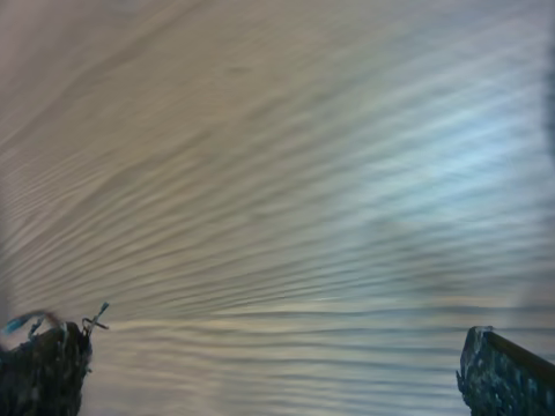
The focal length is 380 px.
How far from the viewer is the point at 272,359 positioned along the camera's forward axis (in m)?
0.22

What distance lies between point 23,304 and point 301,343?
350mm

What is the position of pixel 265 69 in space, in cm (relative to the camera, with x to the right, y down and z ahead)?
(-0.7, -8.0, 21.6)

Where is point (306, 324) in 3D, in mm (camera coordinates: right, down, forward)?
(16, 64, 206)

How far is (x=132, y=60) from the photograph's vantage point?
28.5 cm

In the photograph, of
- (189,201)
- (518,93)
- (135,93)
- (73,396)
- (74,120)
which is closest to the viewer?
(73,396)

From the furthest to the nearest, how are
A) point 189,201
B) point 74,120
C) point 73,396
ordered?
point 74,120 > point 189,201 > point 73,396

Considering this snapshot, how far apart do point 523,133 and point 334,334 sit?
128mm

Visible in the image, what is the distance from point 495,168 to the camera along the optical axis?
0.15 m

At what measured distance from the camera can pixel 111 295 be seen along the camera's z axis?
12.25 inches

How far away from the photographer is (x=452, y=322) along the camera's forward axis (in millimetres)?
164

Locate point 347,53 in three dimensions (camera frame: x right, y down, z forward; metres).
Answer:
(0.035, -0.078, 0.187)

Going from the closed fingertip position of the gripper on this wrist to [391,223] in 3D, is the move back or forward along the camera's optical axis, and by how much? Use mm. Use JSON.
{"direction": "forward", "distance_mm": 83}

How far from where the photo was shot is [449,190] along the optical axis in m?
0.16

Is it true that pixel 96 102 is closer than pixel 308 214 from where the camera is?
No

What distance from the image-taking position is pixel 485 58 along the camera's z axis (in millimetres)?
153

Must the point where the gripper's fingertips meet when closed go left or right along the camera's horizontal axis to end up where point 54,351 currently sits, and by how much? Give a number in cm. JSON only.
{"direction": "left", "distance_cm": 4.7}

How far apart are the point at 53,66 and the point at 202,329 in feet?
0.94

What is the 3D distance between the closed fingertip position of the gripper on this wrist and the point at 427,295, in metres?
0.10

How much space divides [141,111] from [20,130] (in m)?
0.21

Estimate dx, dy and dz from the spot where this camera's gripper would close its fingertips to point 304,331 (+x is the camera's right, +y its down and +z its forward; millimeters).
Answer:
(14, 34, 112)

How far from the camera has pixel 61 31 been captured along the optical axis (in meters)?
0.34

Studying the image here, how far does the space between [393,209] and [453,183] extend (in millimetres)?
29

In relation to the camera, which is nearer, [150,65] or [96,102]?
[150,65]

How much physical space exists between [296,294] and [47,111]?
1.026 ft

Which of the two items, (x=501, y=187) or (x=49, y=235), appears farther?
(x=49, y=235)

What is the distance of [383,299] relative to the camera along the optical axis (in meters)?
0.18
